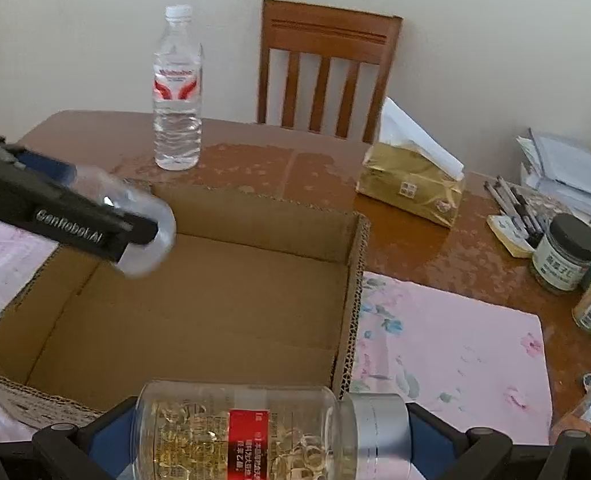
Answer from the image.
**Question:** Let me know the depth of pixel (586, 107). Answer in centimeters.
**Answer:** 109.7 cm

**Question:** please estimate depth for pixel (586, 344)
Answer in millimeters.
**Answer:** 398 mm

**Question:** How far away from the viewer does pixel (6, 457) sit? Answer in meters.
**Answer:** 0.067 m

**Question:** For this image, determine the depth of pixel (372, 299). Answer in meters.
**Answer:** 0.410 m

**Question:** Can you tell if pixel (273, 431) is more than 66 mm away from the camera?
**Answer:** yep

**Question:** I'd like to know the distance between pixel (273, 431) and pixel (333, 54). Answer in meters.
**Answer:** 1.184 m

